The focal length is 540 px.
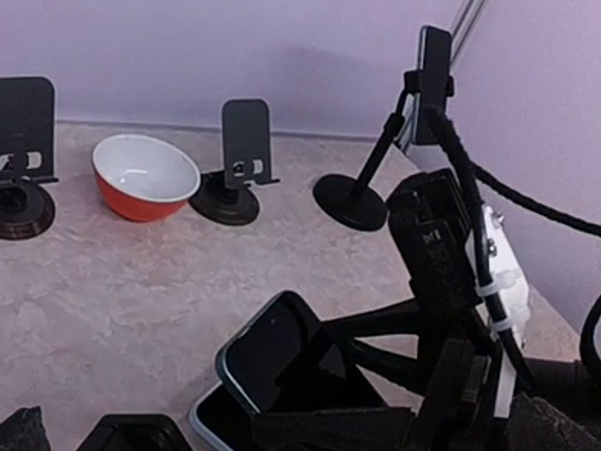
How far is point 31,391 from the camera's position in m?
0.36

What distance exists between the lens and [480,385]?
7.54 inches

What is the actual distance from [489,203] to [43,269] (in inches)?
30.13

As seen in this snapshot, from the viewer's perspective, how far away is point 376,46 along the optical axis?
0.88 meters

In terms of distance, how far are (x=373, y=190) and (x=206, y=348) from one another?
42.2 centimetres

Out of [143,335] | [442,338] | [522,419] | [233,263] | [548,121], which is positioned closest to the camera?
[522,419]

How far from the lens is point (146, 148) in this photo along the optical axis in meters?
0.59

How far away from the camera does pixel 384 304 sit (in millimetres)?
627

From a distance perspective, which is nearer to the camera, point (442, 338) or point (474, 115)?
point (442, 338)

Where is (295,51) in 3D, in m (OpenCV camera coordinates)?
(-0.007, -0.264, 0.796)

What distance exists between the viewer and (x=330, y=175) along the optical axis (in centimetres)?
79.4

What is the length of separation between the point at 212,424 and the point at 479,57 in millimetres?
828

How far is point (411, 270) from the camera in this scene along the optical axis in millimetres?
198

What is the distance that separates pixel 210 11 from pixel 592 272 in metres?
0.71

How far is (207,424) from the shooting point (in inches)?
15.18

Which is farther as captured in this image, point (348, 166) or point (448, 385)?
point (348, 166)

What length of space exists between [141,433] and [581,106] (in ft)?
2.84

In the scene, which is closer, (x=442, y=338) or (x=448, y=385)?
(x=448, y=385)

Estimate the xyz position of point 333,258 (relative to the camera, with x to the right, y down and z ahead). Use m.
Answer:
(0.040, 0.040, 0.657)

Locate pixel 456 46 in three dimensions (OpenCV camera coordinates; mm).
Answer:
(302, -337, 971)

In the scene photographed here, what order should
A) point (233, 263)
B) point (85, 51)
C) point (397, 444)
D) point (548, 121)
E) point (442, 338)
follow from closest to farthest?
point (397, 444) < point (442, 338) < point (233, 263) < point (85, 51) < point (548, 121)

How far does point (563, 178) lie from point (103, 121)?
72.6 centimetres

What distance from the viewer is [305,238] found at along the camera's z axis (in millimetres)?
667
